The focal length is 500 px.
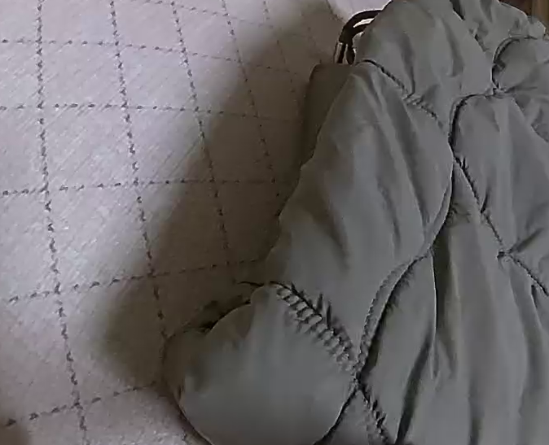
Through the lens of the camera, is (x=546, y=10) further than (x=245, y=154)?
Yes

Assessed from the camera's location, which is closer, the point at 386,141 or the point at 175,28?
the point at 386,141

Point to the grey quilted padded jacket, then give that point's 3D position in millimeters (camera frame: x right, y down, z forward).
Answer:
(481,285), at (63, 17, 143)

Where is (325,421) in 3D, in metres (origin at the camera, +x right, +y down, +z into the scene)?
(0.012, 0.046, 0.109)

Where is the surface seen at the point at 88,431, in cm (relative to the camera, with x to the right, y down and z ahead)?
(-5.5, 6.1, 13.1)

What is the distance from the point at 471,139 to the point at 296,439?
0.13m

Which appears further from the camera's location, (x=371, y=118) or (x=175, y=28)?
(x=175, y=28)

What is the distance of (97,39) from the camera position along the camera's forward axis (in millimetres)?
198

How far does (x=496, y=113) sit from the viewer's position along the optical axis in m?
0.20

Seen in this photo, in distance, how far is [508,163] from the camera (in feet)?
0.62

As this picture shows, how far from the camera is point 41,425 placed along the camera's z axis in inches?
4.84

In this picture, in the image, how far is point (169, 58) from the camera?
22.0cm

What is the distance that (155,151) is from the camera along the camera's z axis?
0.19 m

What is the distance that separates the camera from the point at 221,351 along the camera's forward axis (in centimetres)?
11.1

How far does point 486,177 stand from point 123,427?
154mm

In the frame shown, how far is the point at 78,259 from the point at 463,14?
221 mm

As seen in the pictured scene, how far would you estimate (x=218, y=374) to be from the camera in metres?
0.11

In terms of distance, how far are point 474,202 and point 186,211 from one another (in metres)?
0.10
